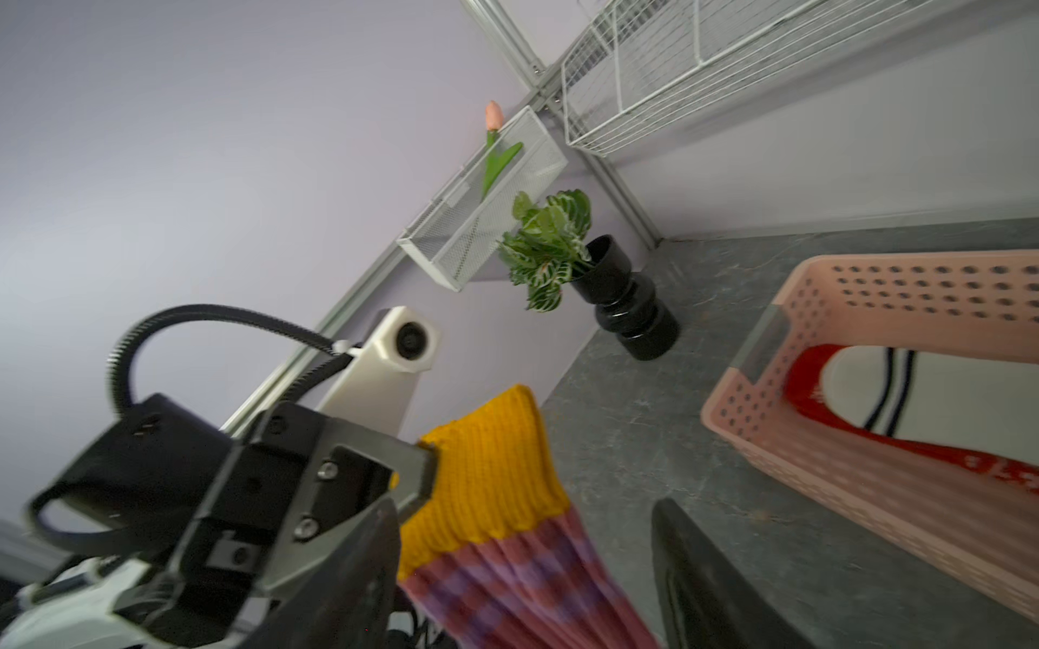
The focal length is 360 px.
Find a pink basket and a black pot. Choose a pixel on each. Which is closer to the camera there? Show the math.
Pink basket: at (947, 303), depth ~ 31.5 cm
Black pot: at (633, 314), depth ~ 53.1 cm
Comparison: 31.5 < 53.1
Closer: pink basket
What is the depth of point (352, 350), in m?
0.19
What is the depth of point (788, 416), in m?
0.37
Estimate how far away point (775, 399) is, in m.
0.38
